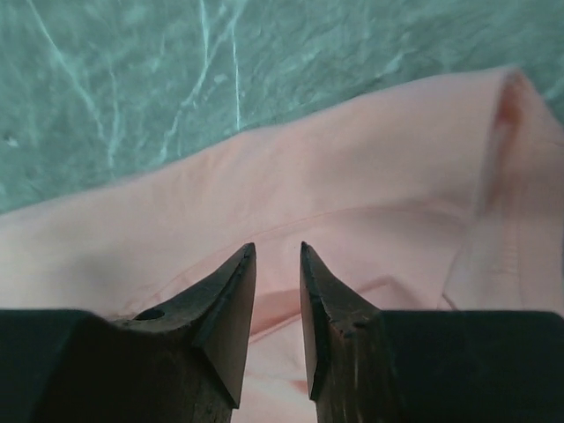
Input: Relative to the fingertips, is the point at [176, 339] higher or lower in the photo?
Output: lower
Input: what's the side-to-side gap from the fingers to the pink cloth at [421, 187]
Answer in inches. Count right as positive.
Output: +3.1
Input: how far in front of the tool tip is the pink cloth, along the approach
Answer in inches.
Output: 2.1
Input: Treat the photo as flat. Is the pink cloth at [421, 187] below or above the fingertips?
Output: above
